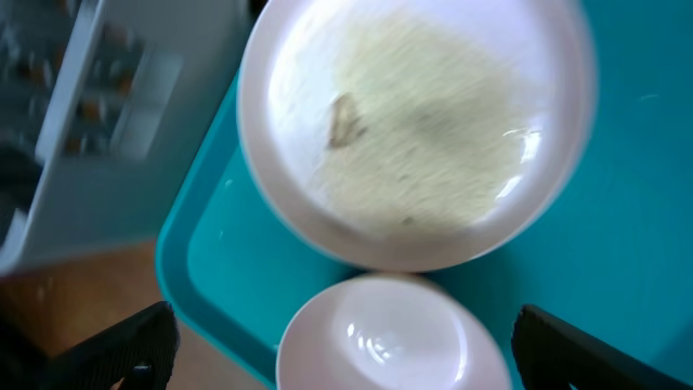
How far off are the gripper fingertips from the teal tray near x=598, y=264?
Approx. 17.5cm.

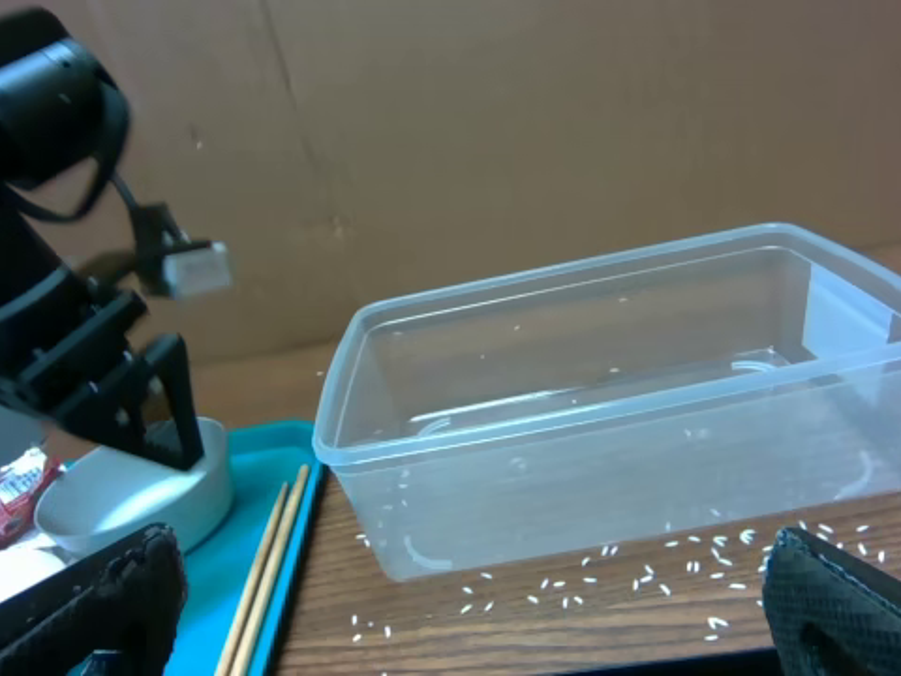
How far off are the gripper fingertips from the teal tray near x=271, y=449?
Approx. 42.0cm.

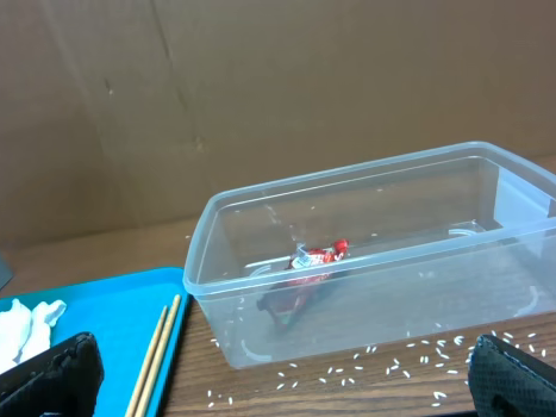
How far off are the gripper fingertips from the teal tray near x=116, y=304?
Approx. 42.5cm.

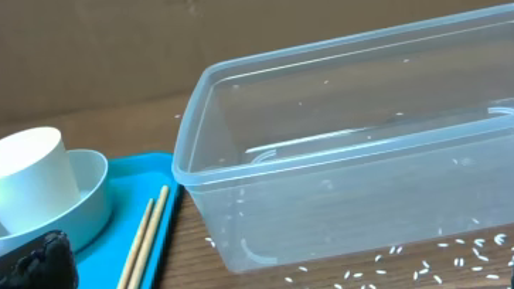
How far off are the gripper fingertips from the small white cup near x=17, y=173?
Approx. 33.5cm.

